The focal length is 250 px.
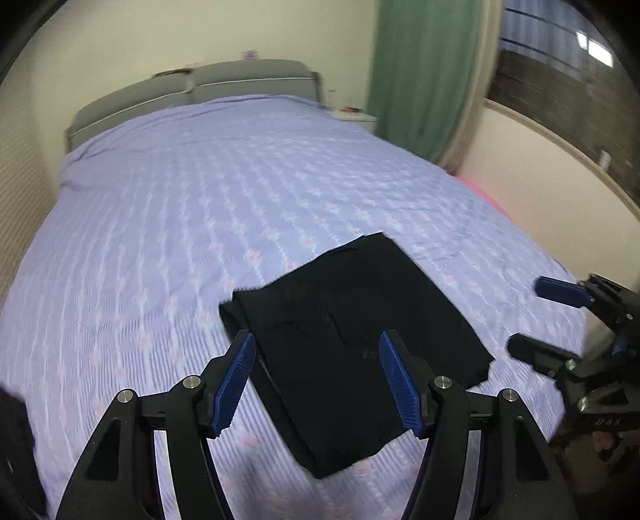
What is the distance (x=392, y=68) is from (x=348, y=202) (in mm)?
1775

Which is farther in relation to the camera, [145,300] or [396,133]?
[396,133]

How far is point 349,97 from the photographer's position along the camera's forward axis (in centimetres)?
185.1

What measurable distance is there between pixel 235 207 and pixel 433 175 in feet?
2.289

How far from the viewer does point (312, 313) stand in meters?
0.323

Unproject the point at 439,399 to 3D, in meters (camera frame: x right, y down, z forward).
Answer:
(0.040, 0.042, 0.065)

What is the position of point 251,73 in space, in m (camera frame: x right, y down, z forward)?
(-0.443, -1.338, 1.208)

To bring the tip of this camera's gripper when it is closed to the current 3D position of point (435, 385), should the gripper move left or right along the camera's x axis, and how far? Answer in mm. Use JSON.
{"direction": "right", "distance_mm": 41}

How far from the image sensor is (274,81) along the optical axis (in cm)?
128.2

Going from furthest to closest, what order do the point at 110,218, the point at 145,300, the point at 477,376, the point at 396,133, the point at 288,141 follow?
the point at 396,133, the point at 288,141, the point at 110,218, the point at 145,300, the point at 477,376

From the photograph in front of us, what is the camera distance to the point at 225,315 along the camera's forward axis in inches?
12.10

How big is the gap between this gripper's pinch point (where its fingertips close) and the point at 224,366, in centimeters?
5.8

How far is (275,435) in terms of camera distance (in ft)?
0.775

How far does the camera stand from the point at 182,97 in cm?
108.3

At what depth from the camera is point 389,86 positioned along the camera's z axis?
1526 mm

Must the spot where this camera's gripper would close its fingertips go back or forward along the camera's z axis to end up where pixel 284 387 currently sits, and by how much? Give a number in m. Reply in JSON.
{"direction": "forward", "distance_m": 0.133}

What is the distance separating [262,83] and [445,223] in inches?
58.71

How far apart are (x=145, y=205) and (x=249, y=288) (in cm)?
42.6

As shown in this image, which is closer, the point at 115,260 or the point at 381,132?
the point at 115,260

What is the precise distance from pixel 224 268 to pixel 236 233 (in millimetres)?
89

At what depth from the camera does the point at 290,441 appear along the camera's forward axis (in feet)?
0.742

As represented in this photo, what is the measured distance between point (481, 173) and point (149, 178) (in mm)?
1850

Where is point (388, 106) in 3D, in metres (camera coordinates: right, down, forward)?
(0.594, -1.373, 1.645)

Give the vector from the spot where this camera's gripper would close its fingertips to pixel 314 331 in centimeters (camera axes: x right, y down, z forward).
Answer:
(-0.3, 4.1, 17.8)

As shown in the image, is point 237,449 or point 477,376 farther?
point 477,376

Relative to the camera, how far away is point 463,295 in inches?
15.98

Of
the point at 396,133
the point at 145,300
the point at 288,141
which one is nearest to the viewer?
the point at 145,300
